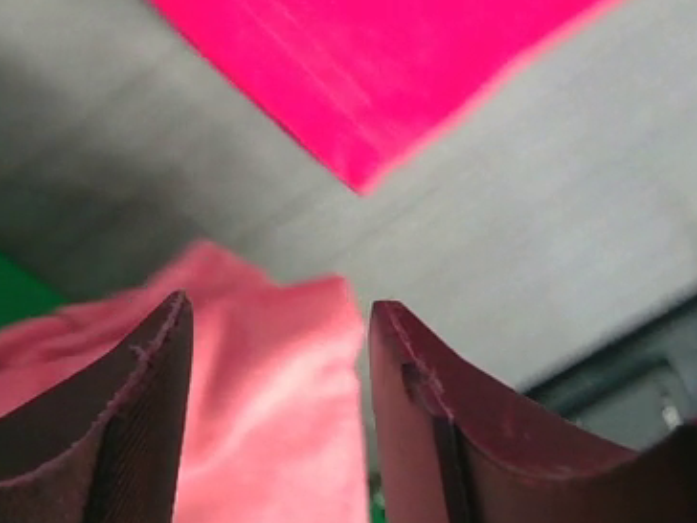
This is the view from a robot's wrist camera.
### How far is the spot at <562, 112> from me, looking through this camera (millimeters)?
Approximately 246 millimeters.

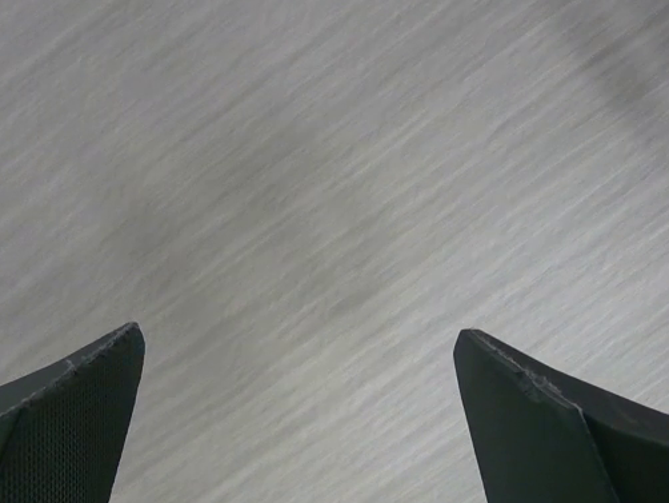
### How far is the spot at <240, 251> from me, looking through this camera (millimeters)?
Approximately 314 millimeters.

